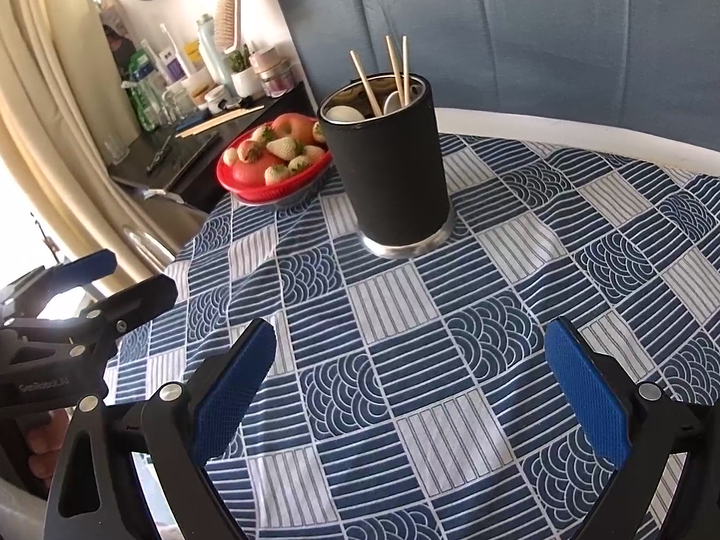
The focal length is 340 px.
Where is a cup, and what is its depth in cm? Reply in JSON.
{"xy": [389, 159], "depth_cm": 28.1}
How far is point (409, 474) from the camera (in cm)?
20.9
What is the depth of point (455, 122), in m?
0.529
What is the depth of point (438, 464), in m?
0.211
